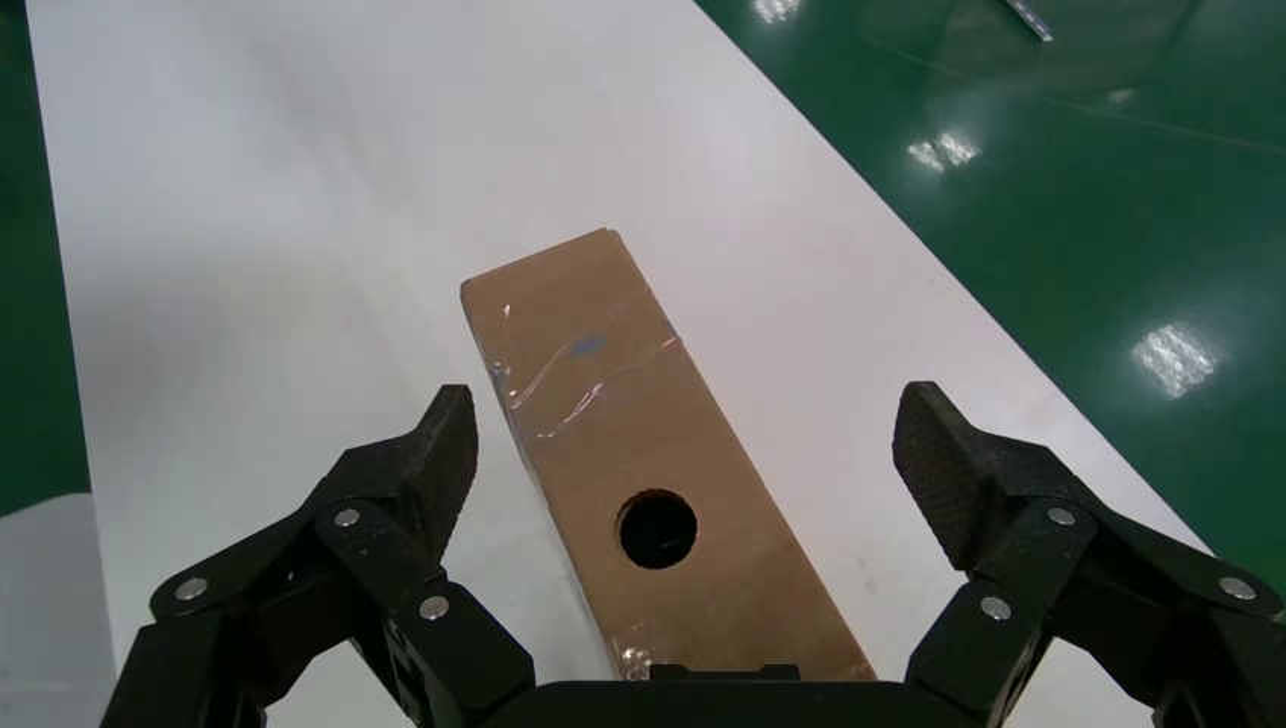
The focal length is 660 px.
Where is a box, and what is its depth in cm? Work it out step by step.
Pixel: (636, 455)
Endpoints: (564, 542), (738, 440)
Size in the image = √((738 - 564)² + (542 - 440)²) = 202 px
Actual size ≈ 5.0 cm
Depth = focal length × actual size / size in the image = 660 × 5.0 / 202 = 16.3 cm
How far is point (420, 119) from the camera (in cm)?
56.8
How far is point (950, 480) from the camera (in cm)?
12.4
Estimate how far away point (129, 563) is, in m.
0.398
